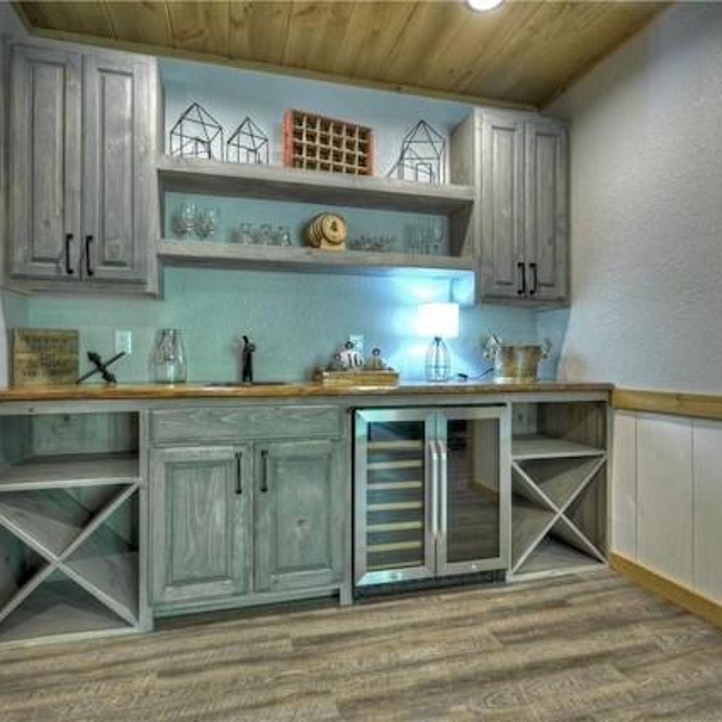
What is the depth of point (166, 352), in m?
2.291
